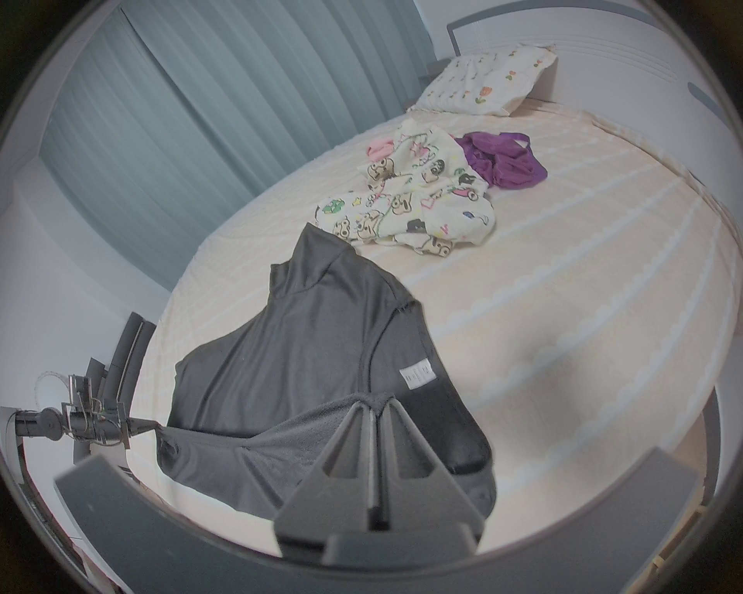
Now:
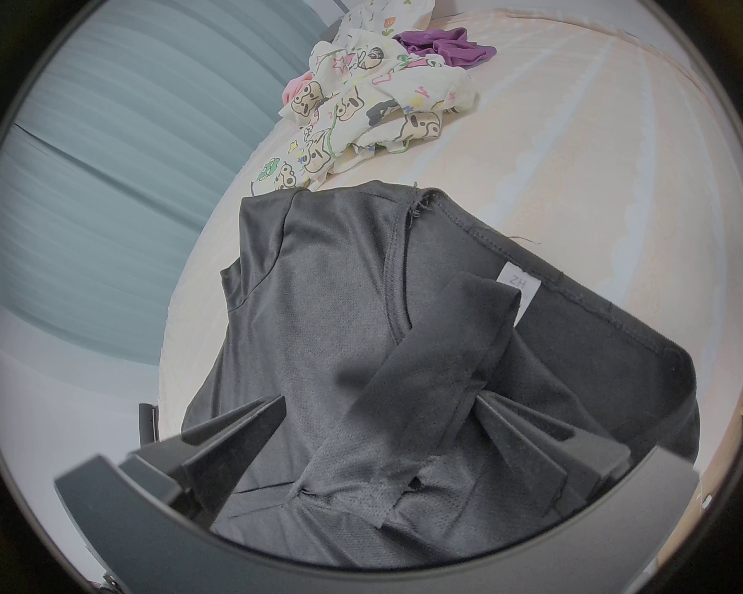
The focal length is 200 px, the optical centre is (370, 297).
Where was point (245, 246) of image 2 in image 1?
[297, 259]
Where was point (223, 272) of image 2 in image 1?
[273, 265]
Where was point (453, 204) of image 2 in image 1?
[421, 314]
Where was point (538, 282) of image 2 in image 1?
[434, 375]
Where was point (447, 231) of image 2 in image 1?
[410, 327]
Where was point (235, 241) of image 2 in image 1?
[289, 242]
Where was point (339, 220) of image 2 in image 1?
[362, 287]
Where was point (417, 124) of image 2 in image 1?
[435, 244]
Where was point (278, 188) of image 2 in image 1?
[335, 233]
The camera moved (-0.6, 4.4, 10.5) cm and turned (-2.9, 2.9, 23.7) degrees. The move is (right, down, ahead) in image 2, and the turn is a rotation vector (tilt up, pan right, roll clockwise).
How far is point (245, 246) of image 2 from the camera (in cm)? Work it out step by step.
Match in image 1: (297, 259)
Lens distortion: too large to triangulate
Estimated depth ≈ 22.7 cm
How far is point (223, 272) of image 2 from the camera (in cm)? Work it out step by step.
Match in image 1: (273, 265)
Lens distortion: too large to triangulate
Estimated depth ≈ 25.3 cm
